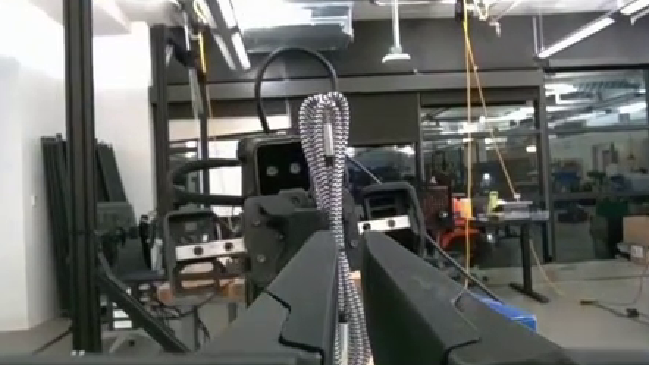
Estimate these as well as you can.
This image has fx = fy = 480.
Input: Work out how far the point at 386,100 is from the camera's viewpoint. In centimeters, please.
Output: 487.0 centimeters.
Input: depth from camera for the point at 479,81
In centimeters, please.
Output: 493.1 centimeters.
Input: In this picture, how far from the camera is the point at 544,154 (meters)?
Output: 4.929 meters.
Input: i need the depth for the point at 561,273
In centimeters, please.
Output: 457.8 centimeters.
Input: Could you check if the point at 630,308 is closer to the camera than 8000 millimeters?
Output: Yes.
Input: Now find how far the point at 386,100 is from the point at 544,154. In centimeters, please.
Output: 170.0 centimeters.
